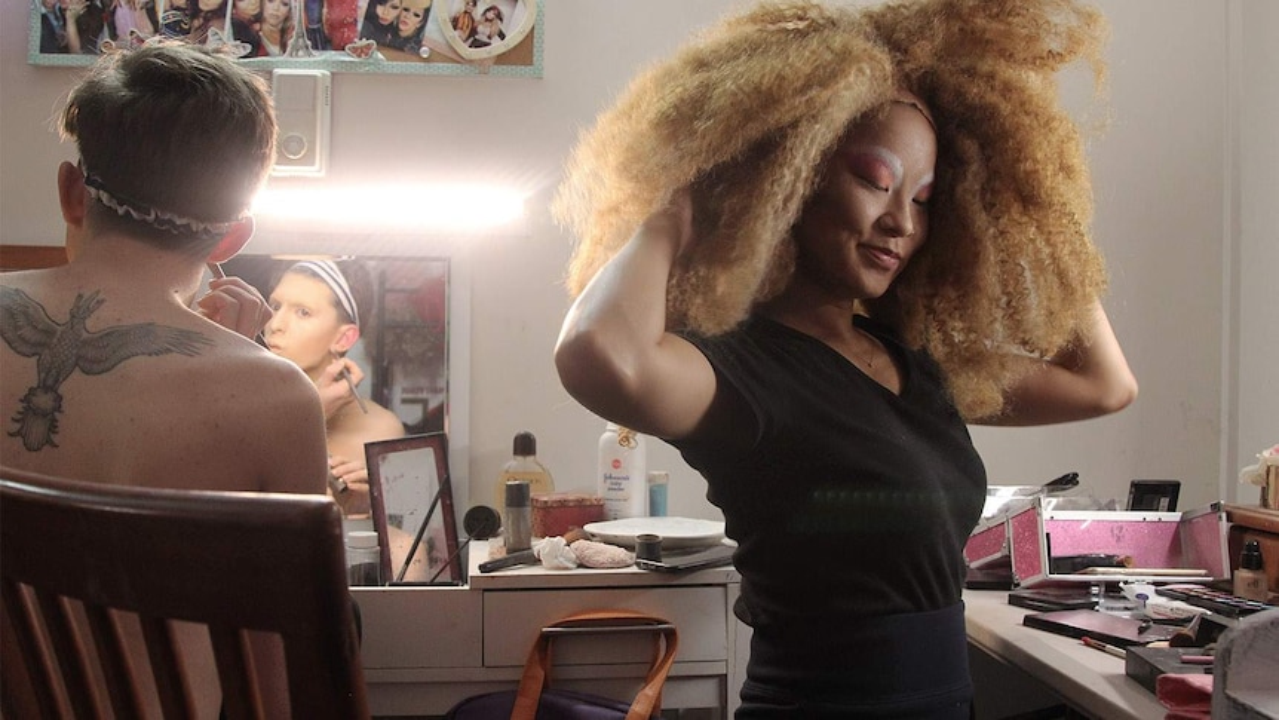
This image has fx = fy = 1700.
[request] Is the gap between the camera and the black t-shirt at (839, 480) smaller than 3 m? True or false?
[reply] true
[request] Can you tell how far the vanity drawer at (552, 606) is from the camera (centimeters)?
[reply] I'd estimate 250.1 cm.
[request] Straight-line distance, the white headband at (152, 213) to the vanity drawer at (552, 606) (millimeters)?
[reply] About 944 mm.
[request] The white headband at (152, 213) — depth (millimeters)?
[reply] I'd estimate 1816 mm.
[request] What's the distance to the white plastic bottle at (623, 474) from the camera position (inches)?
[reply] Its depth is about 110.1 in.
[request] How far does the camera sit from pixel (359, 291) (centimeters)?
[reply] The depth is 291.9 cm.
